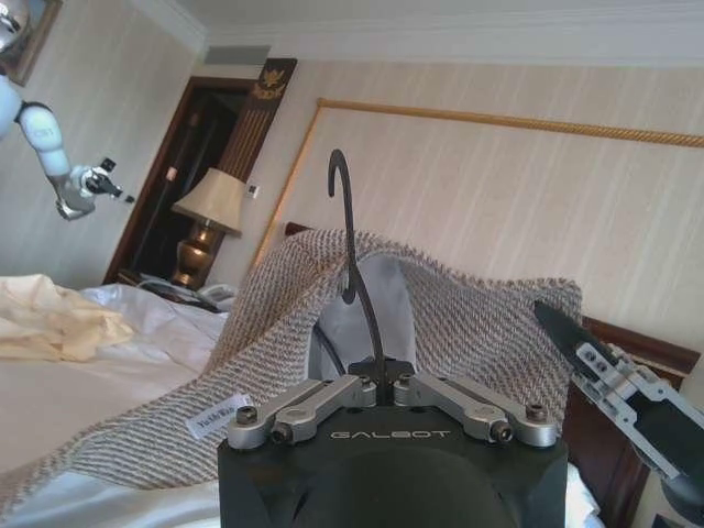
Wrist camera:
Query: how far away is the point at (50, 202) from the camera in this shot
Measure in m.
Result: About 3.073 m from the camera.
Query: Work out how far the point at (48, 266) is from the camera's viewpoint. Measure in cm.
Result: 317.6 cm, roughly.
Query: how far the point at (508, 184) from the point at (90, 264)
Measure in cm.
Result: Estimated: 315.6 cm.
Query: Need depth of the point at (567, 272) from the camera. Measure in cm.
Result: Around 177.7 cm.
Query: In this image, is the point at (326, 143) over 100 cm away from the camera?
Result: Yes
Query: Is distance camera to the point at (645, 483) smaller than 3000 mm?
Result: Yes
